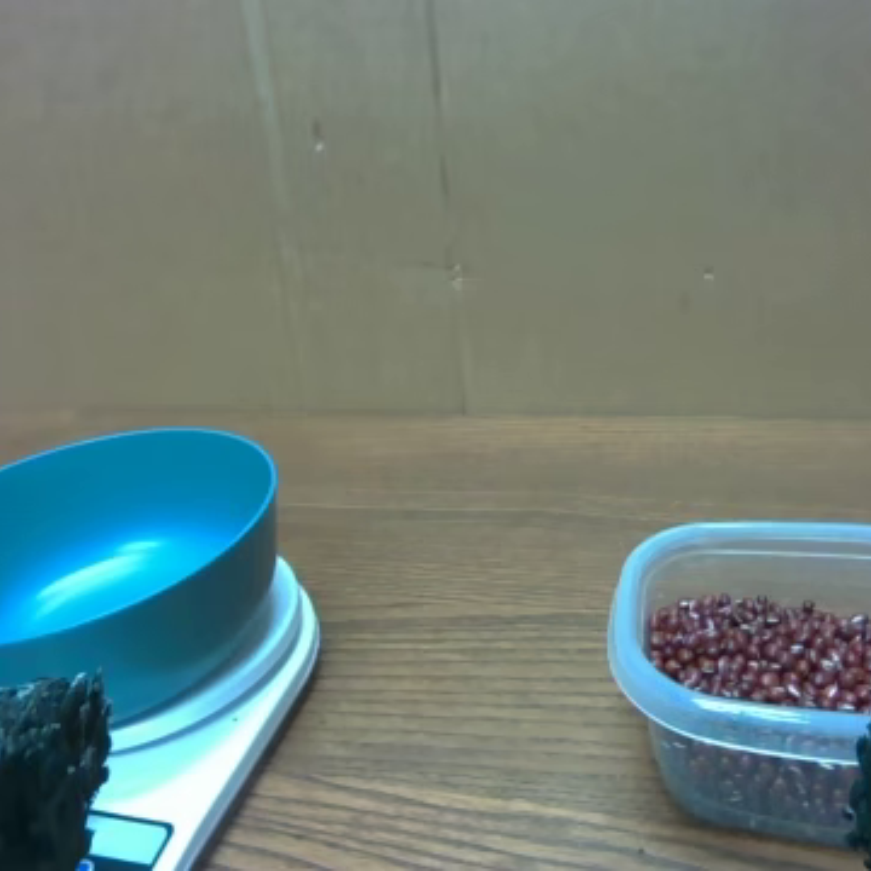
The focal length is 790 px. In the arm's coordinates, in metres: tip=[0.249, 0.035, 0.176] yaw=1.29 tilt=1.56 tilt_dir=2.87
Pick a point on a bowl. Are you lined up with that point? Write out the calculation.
Bowl: at (83, 564)
Spot straight below the gripper: below the image
Gap right in the image ≈ -0.222 m
Gap up in the image ≈ 0.256 m
Image right, in the arm's axes = (cos(yaw), sin(yaw)) = (cos(1.29), sin(1.29)) = (0.277, 0.961)
Image up, in the arm's axes = (-sin(yaw), cos(yaw)) = (-0.961, 0.277)
Move = gap right · image right + gap up · image up = -0.222 · (0.277, 0.961) + 0.256 · (-0.961, 0.277) = (-0.308, -0.142) m
New position = tip + move = (0.249, 0.035) + (-0.308, -0.142) = (-0.059, -0.107) m
Length of the move = √((-0.308)² + (-0.142)²) = 0.339 m
Lined up (within 0.02 m)? 0.339 ≥ 0.02, so no
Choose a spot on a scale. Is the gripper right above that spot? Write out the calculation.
Scale: at (187, 753)
Spot straight below the gripper: below the image
Gap right in the image ≈ -0.138 m
Gap up in the image ≈ 0.156 m
Image right, in the arm's axes = (cos(yaw), sin(yaw)) = (cos(1.29), sin(1.29)) = (0.277, 0.961)
Image up, in the arm's axes = (-sin(yaw), cos(yaw)) = (-0.961, 0.277)
Move = gap right · image right + gap up · image up = -0.138 · (0.277, 0.961) + 0.156 · (-0.961, 0.277) = (-0.188, -0.089) m
New position = tip + move = (0.249, 0.035) + (-0.188, -0.089) = (0.061, -0.054) m
Length of the move = √((-0.188)² + (-0.089)²) = 0.208 m
Lined up (within 0.02 m)? 0.208 ≥ 0.02, so no
